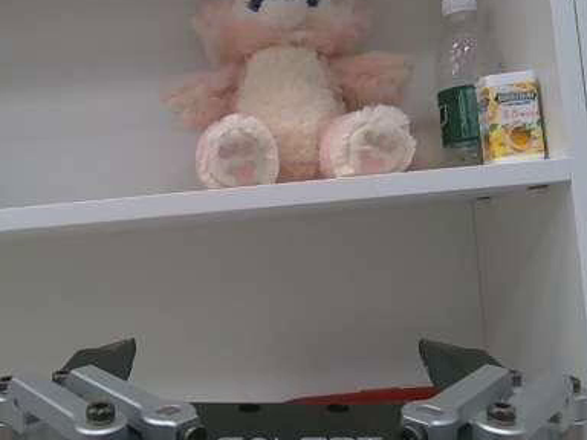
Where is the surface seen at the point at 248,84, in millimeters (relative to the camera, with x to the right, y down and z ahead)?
(-46, -135, 593)

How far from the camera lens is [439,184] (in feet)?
1.583

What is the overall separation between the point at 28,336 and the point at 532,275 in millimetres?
564

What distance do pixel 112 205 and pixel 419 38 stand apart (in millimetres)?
440

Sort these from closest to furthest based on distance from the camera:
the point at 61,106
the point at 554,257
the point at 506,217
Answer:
the point at 554,257
the point at 506,217
the point at 61,106

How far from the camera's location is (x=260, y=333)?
711 mm

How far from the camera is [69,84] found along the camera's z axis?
2.333ft

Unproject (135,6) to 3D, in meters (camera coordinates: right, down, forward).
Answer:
(-0.194, -0.261, 0.716)

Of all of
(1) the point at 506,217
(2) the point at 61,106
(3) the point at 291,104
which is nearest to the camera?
(3) the point at 291,104

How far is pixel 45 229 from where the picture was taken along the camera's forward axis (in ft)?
1.640

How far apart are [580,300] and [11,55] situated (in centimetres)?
66.9

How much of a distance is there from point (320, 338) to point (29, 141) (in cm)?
42.5

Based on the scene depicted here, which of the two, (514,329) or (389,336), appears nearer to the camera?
(514,329)

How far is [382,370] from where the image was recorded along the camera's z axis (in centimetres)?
71.6

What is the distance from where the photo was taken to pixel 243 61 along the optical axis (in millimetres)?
618

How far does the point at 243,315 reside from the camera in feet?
2.331

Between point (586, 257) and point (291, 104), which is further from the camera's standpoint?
point (291, 104)

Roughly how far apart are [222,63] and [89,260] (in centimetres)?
28.4

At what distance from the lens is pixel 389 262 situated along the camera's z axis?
721mm

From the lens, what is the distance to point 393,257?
2.366ft

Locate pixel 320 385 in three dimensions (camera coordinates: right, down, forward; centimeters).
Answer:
(3.0, 19.6, 71.1)

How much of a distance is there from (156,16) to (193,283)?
12.94 inches

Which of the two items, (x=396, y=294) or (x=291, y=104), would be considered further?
(x=396, y=294)
